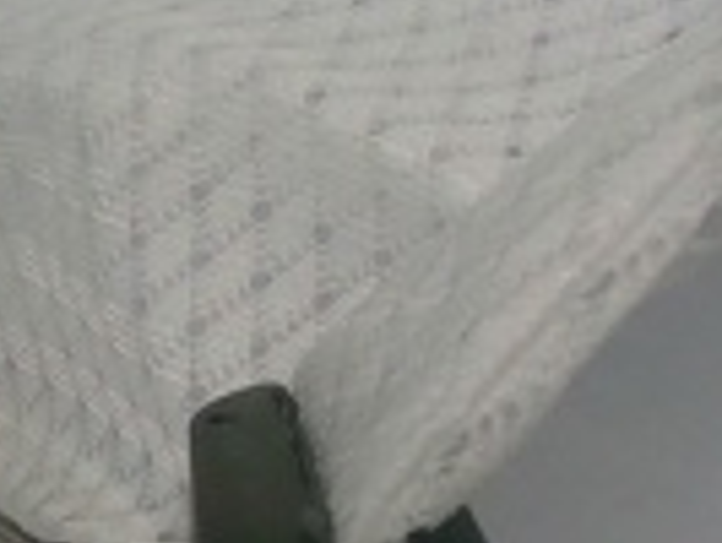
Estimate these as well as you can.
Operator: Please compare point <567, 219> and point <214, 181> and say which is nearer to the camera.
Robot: point <567, 219>
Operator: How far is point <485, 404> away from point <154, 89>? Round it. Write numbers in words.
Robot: nine centimetres
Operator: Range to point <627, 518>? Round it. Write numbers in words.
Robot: fourteen centimetres
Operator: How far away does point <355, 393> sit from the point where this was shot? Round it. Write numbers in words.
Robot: ten centimetres
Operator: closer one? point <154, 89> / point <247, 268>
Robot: point <247, 268>
